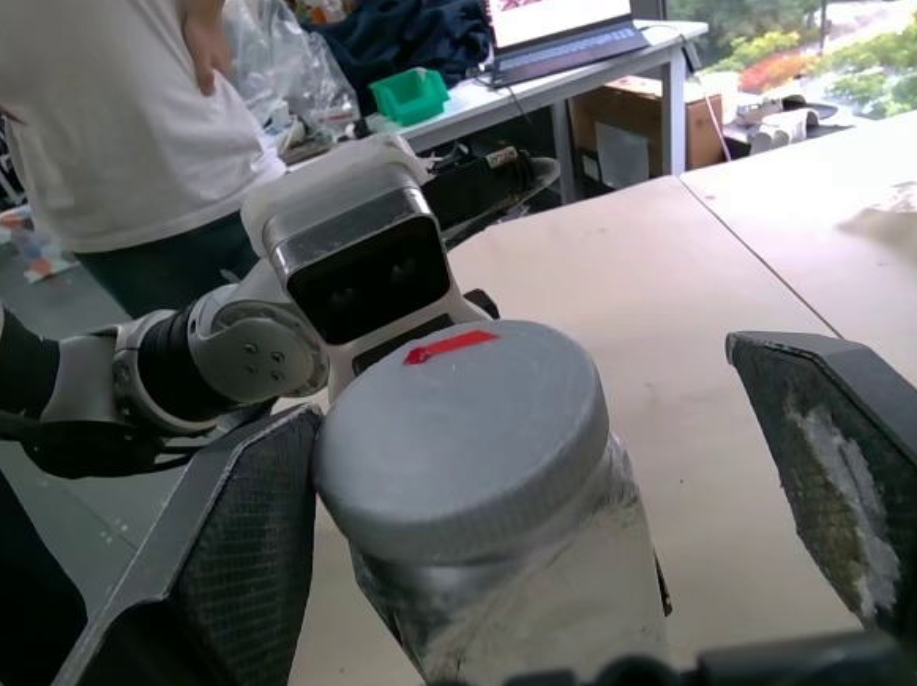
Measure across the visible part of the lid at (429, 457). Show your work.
Actual size ~ 4.3 cm
Opposite edges: (322, 498), (602, 391)
Size in pixels = sqrt((602 - 322)**2 + (498 - 391)**2) = 300 px
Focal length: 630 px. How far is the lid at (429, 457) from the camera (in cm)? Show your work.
Depth = focal length * actual size / size in pixels = 630 * 4.3 / 300 = 9.0 cm
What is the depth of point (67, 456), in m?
0.314
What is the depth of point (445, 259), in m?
0.169
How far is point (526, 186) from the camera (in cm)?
20.0
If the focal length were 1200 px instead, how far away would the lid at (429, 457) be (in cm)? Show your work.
Depth = focal length * actual size / size in pixels = 1200 * 4.3 / 300 = 17.2 cm
